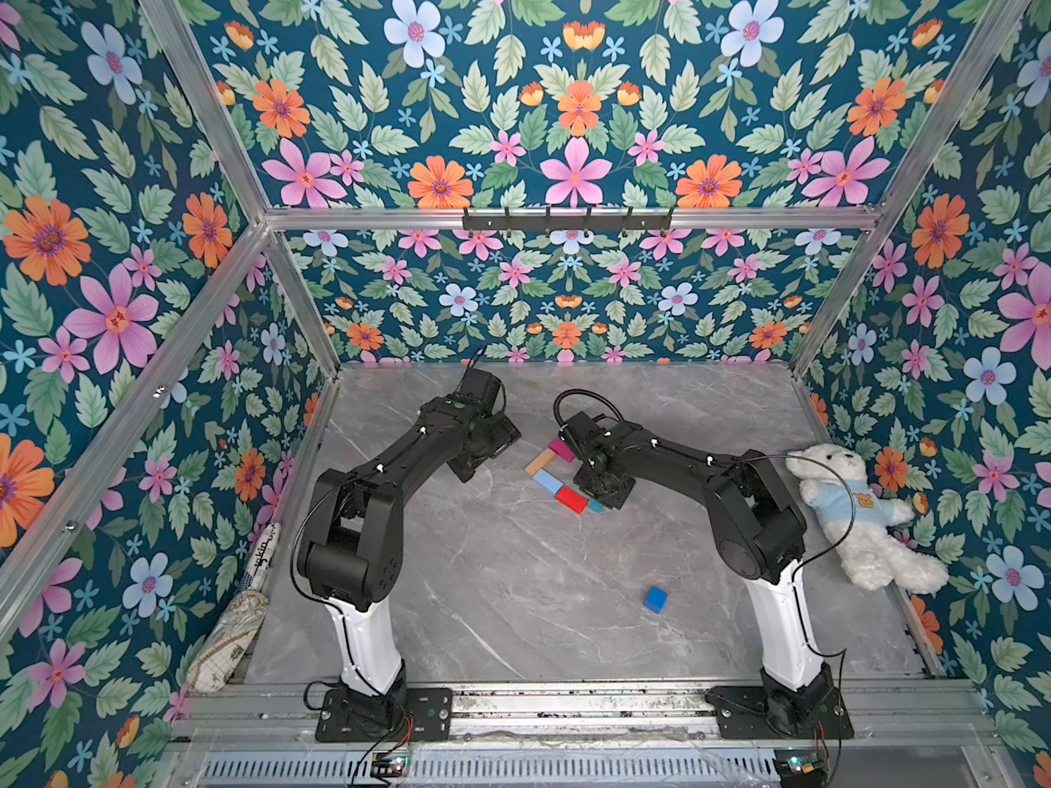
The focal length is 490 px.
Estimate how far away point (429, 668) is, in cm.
80.1
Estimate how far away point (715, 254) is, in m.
1.031
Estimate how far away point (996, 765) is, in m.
0.723
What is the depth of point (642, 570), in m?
0.908
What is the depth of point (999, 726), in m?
0.740
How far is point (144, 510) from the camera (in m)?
0.706
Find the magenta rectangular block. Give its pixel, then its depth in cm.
(558, 445), 106.2 cm
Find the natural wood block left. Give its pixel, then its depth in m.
(548, 456), 1.048 m
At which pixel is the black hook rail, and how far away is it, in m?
(589, 221), 0.939 m
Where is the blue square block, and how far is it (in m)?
(655, 601), 0.859 m
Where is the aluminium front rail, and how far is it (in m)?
(929, 712), 0.764 m
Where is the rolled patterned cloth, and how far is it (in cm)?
(221, 657), 77.9 cm
